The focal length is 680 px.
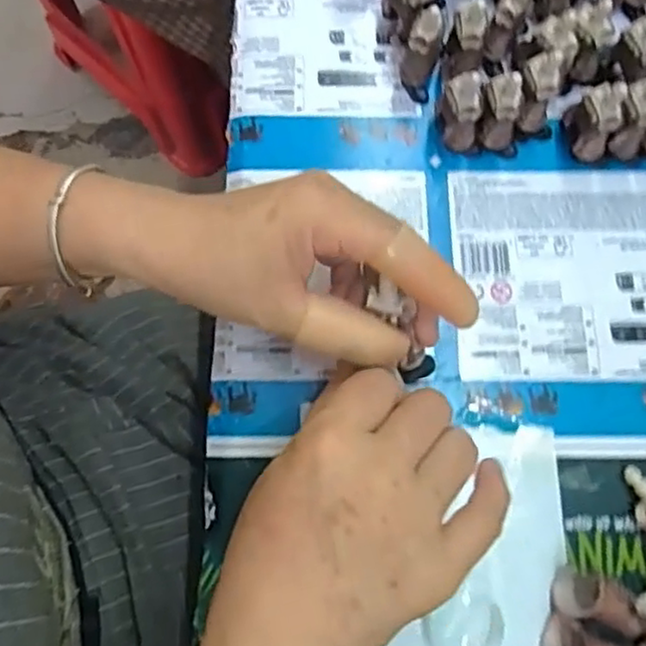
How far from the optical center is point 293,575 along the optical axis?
25.3cm

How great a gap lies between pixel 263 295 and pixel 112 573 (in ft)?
0.638

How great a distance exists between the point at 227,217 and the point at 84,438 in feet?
0.654

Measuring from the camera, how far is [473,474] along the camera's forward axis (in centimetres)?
27.6

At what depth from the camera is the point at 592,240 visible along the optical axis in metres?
0.353

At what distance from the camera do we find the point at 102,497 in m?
0.393

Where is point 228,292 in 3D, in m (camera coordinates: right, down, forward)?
(-0.038, -0.016, 0.276)

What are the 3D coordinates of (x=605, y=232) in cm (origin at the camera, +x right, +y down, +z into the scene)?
(14.8, -5.2, 35.4)

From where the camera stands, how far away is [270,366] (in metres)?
0.345

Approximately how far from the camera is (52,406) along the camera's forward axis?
0.410 meters

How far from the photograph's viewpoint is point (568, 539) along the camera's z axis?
1.106 ft

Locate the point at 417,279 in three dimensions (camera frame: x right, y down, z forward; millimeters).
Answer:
(37, -20, 269)

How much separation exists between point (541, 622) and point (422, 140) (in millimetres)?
236

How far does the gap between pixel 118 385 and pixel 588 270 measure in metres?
0.293

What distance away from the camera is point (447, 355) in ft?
1.129

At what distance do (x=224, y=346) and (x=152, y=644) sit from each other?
0.159m

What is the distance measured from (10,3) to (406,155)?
1.318 meters

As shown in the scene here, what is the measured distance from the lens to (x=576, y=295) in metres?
0.350
